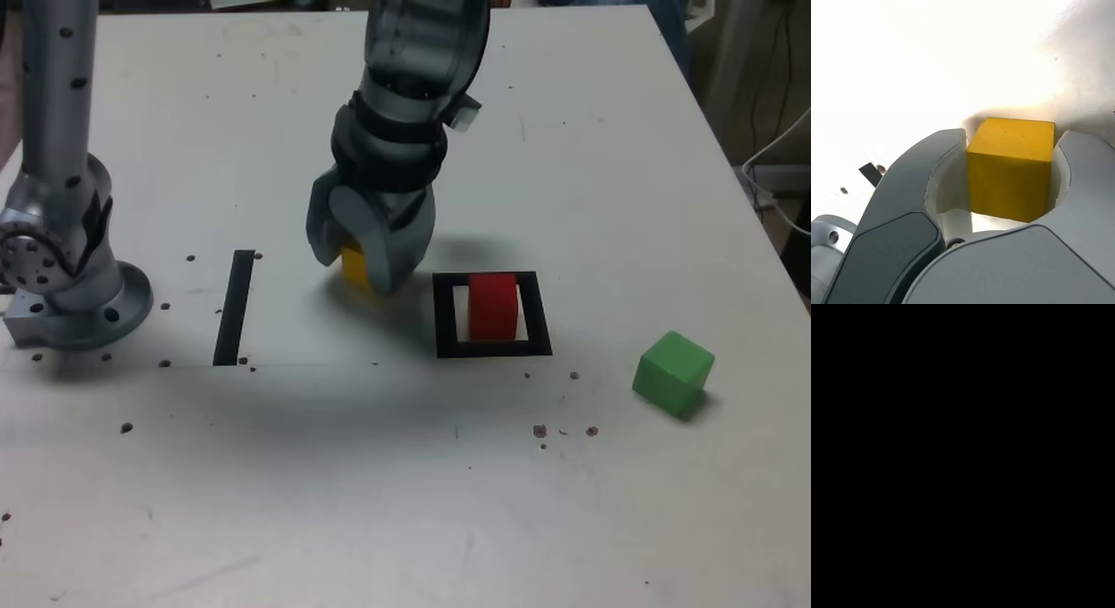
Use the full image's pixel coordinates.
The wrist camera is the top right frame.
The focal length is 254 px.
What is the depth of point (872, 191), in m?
0.232
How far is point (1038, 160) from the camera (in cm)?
10.6
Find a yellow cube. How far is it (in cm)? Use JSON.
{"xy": [1010, 174], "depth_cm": 11.3}
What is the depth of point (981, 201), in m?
0.125
